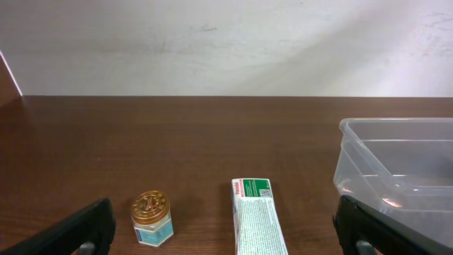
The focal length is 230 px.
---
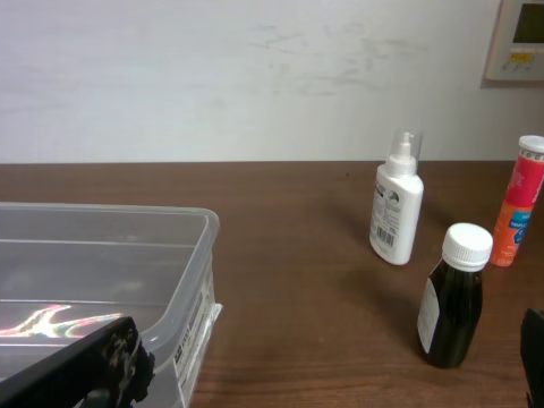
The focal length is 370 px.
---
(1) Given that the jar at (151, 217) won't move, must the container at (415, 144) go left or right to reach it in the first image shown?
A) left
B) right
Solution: A
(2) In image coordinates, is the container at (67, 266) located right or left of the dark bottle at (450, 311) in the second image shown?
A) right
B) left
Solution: B
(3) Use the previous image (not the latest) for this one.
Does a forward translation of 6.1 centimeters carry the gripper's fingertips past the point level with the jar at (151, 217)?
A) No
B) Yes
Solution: A
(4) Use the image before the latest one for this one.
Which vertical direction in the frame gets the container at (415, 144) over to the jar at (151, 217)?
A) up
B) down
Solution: B
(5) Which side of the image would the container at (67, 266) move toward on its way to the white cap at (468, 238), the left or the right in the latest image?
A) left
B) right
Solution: B
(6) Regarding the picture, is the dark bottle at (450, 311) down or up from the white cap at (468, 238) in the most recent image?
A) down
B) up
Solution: A
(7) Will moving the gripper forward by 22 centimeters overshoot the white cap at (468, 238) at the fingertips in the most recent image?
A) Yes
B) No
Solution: A
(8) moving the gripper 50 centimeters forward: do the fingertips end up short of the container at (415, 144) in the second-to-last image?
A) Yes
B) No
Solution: B
